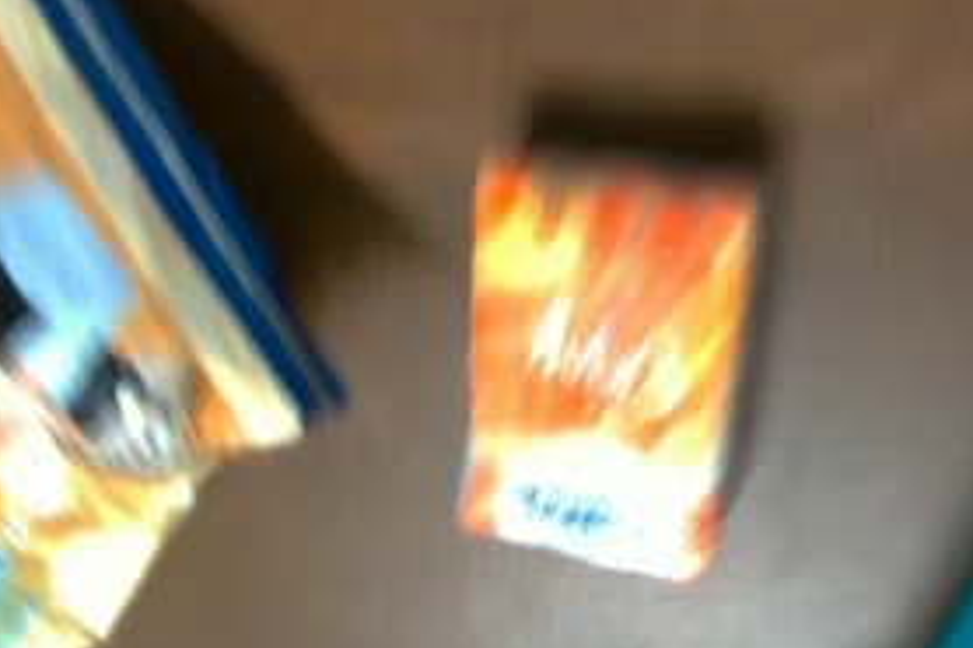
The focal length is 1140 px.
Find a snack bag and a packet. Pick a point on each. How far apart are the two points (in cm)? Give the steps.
Snack bag: pixel (614, 264), depth: about 20.6 cm
Packet: pixel (22, 341), depth: about 21.5 cm
Difference in the image plane: about 11.2 cm
Depth difference = 21.5 - 20.6 = 0.9 cm
Straight-line distance = sqrt(difference in the image plane^2 + depth difference^2) = sqrt(11.2^2 + 0.9^2) = 11.2 cm
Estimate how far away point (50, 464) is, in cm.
24.1
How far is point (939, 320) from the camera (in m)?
0.22
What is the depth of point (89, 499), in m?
0.25
